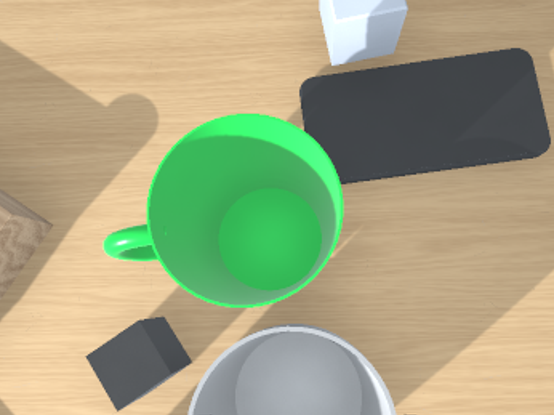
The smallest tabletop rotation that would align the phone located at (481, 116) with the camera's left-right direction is 7 degrees.
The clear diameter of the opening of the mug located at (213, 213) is 3 inches.
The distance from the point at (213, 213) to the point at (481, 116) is 7 inches.
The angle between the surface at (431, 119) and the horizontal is 0 degrees.
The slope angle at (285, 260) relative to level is 0 degrees.
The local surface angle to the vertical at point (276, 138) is 3 degrees.
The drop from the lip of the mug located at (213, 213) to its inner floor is 4 inches.
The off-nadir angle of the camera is 14 degrees.
